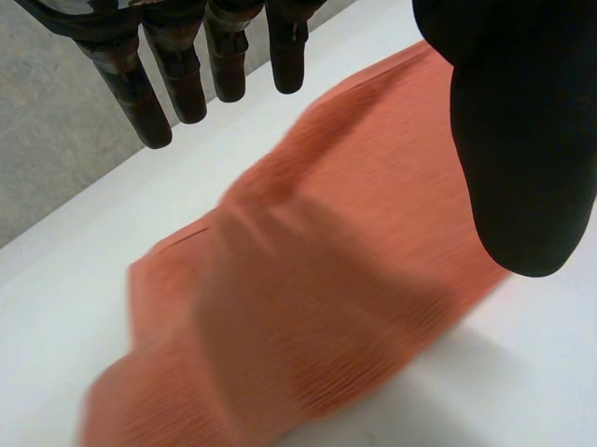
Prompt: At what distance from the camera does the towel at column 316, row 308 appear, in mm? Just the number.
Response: 191

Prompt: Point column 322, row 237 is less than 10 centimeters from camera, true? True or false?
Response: false

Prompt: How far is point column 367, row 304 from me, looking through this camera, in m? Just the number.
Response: 0.181

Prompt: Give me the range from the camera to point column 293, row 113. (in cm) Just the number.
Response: 38.9

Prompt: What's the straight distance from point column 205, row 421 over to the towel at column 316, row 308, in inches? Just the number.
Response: 2.9

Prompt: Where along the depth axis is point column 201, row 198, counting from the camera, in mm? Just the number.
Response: 334

